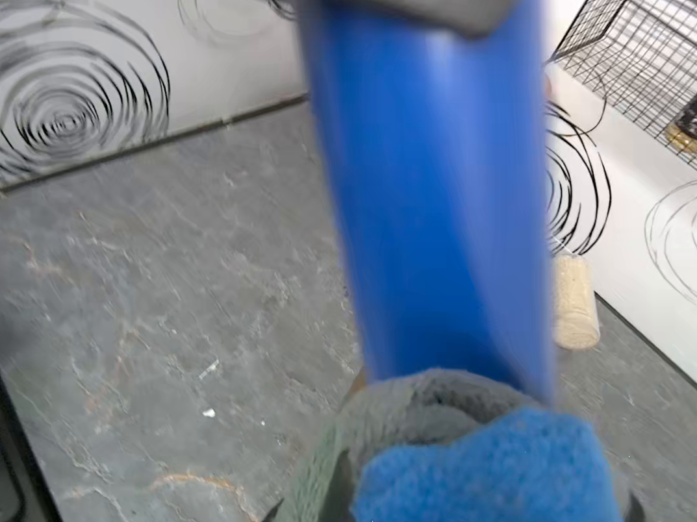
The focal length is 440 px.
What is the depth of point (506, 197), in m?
0.099
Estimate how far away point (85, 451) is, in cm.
40.4
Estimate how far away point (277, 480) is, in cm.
43.2
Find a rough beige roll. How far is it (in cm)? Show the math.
Position in the image: (576, 323)
Endpoints: (576, 256), (576, 348)
Size in the image = 348 − 256 = 92 px
Actual size ≈ 13.1 cm
Distance = focal length × actual size / size in the image = 440 × 13.1 / 92 = 62.7 cm
